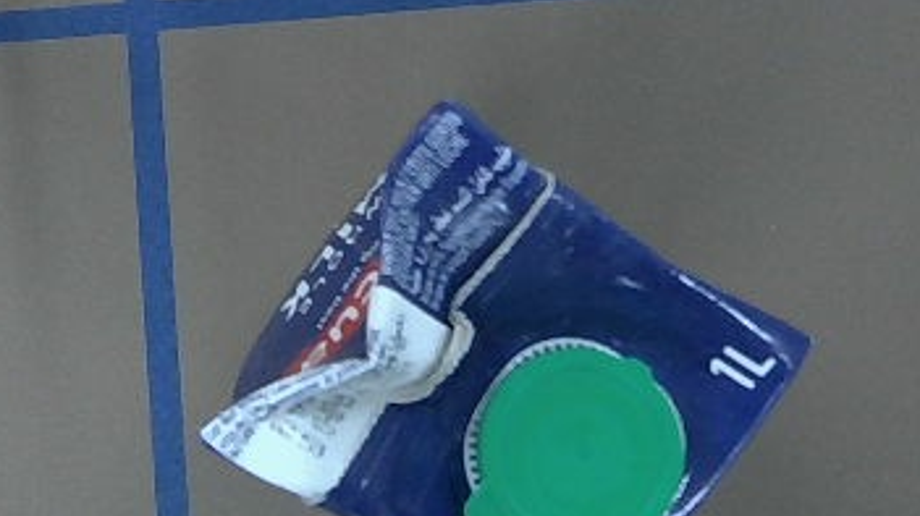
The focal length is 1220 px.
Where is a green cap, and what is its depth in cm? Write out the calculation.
Position in the image: (580, 430)
Edges: (480, 418), (663, 509)
Apparent size = sqrt((663 - 480)^2 + (509 - 418)^2) = 204 px
Real size ≈ 3.0 cm
Depth = focal length * real size / apparent size = 1220 * 3.0 / 204 = 17.9 cm
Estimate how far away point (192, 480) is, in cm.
37.7
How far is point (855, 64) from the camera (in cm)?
38.5
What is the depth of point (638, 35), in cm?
38.6
